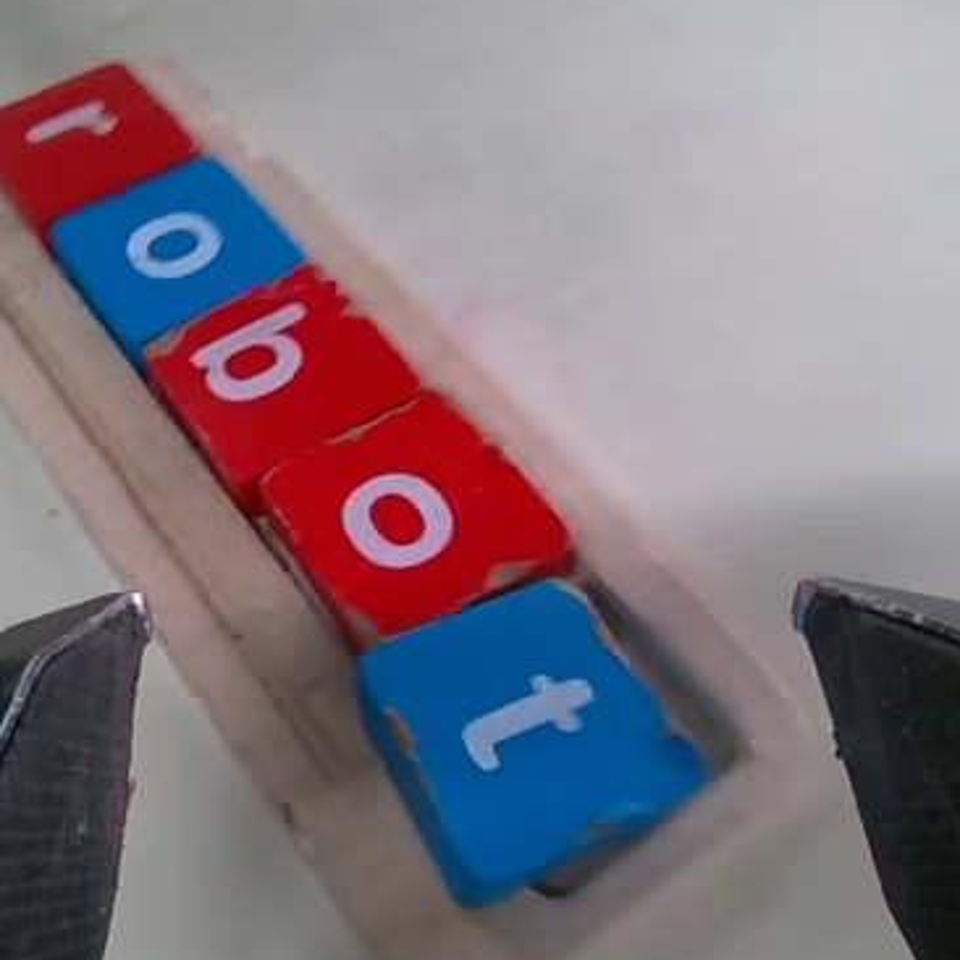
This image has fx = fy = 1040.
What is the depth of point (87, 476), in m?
0.150
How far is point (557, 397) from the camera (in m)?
0.157
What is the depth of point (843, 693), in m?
0.095
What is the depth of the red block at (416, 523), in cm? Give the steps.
True span: about 3.0 cm
Edges: (311, 576), (517, 473)
Span in pixels = sqrt((517 - 311)^2 + (576 - 473)^2) = 230 px
Depth = focal length * true span / span in pixels = 1040 * 3.0 / 230 = 13.6 cm
